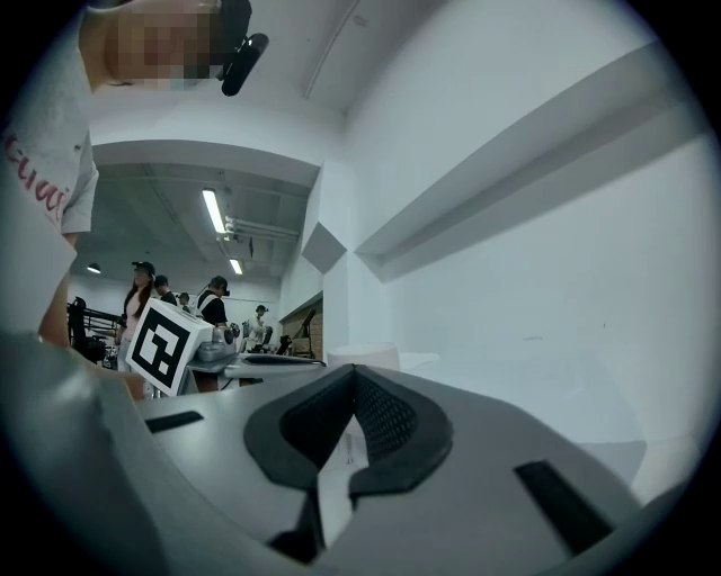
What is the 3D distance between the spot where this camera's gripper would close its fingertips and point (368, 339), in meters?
0.675

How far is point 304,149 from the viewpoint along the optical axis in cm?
97.1

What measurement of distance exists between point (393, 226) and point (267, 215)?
3.163 meters

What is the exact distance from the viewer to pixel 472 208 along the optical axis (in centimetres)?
46.4

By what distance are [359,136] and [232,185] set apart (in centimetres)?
227.0

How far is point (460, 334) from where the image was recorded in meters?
0.478

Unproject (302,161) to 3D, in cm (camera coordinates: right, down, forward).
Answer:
(-37.5, -80.5, 94.2)

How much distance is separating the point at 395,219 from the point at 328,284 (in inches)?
23.80

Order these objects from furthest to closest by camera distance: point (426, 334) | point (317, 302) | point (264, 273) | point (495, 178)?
point (264, 273) > point (317, 302) > point (426, 334) > point (495, 178)

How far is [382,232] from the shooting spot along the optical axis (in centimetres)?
67.2

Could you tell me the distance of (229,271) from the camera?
487.6 centimetres

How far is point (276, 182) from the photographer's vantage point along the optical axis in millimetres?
2211

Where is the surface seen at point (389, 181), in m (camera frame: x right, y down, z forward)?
(0.118, -0.410, 0.615)

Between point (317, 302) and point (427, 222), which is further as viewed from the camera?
point (317, 302)

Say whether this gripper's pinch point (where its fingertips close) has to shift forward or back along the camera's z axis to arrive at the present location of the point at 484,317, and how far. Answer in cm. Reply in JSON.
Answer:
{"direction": "forward", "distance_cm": 30.9}

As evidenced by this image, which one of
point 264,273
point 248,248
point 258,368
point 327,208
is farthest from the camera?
point 264,273

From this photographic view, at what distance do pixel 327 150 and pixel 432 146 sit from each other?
984mm

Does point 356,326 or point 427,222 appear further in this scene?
point 356,326

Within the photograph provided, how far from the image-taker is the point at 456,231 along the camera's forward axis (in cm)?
51.8

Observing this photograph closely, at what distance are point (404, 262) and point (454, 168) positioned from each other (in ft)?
1.422

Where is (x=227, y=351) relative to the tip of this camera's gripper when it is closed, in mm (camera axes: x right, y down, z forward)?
(-142, 23, 49)

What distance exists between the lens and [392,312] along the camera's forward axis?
2.562ft

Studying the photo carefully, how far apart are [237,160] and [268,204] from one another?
82.15 inches

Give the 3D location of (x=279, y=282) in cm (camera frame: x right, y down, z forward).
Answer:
(-274.4, -3.3, 553.2)

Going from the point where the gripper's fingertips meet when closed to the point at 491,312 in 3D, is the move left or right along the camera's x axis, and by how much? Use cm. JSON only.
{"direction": "right", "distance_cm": 37.4}

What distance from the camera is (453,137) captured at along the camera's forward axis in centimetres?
35.0

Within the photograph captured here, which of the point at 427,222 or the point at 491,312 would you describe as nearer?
the point at 491,312
